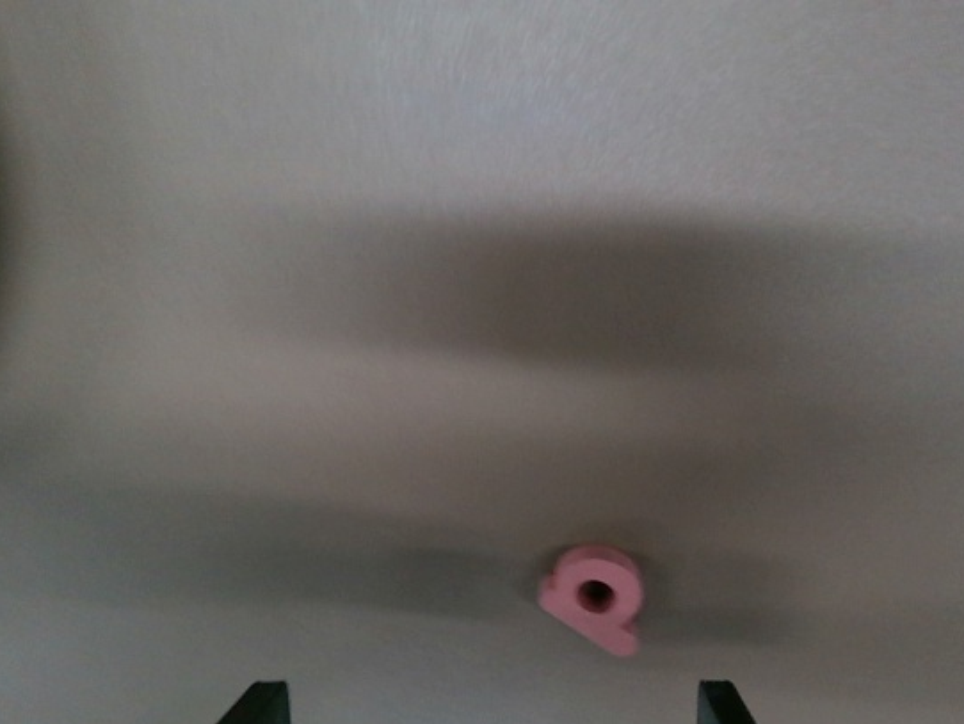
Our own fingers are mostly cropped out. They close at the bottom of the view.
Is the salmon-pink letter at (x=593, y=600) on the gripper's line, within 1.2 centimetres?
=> No
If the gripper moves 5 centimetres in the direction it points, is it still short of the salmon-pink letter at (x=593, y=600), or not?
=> No
